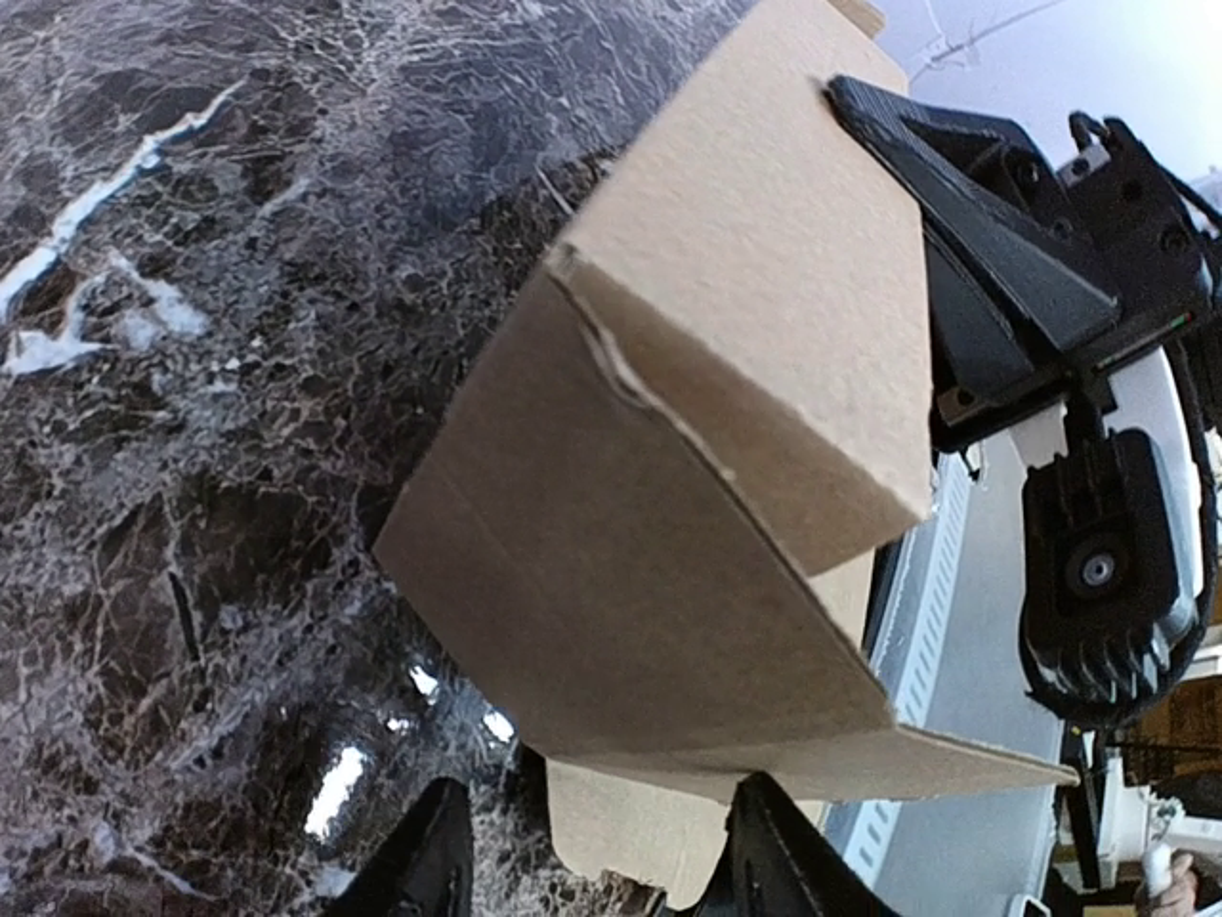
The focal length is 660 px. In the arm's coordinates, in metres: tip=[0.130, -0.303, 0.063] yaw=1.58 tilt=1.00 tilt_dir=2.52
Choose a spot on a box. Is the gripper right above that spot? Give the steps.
Box: pixel (684, 430)
Going straight down, the gripper lands at: (442, 769)
Gap right in the image ≈ -0.029 m (measured in the arm's xy plane; from this camera angle, the point appears right of the landing spot)
Gap up in the image ≈ 0.043 m
Image right, in the arm's axes = (cos(yaw), sin(yaw)) = (cos(1.58), sin(1.58)) = (-0.009, 1.000)
Image up, in the arm's axes = (-sin(yaw), cos(yaw)) = (-1.000, -0.009)
Move = gap right × image right + gap up × image up = -0.029 × (-0.009, 1.000) + 0.043 × (-1.000, -0.009) = (-0.043, -0.029) m
Goal = tip + move = (0.130, -0.303) + (-0.043, -0.029) = (0.087, -0.332) m
Length of the move = √((-0.043)² + (-0.029)²) = 0.052 m
Lined up (within 0.02 m)? 0.052 ≥ 0.02, so no
